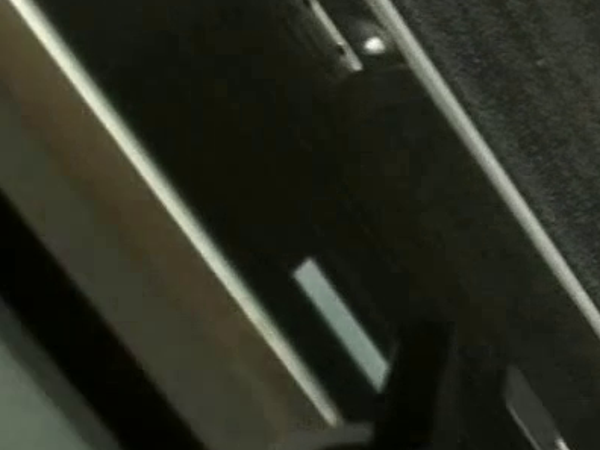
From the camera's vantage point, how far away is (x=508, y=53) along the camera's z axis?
1.04m

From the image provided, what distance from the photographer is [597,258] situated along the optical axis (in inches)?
41.79

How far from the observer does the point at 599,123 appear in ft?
3.42

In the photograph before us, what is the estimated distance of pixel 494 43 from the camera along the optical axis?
1.04 metres

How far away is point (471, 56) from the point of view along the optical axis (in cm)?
105.1

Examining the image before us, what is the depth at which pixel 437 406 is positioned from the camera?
131 mm

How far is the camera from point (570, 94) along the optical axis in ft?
3.42
